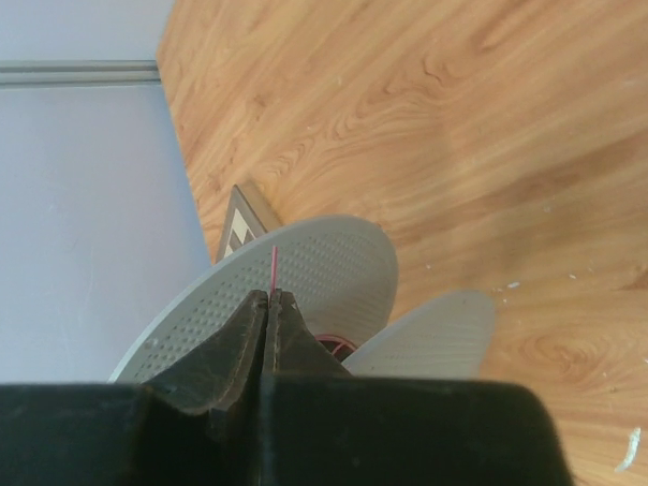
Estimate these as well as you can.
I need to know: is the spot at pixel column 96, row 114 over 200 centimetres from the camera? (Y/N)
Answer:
N
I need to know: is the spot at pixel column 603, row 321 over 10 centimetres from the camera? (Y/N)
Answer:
Y
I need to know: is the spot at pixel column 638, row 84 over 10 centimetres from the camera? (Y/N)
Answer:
Y
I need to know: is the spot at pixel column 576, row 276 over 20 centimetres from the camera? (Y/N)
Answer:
Y
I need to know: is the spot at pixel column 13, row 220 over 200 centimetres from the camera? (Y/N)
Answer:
N
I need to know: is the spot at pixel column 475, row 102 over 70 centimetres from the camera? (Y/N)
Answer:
N
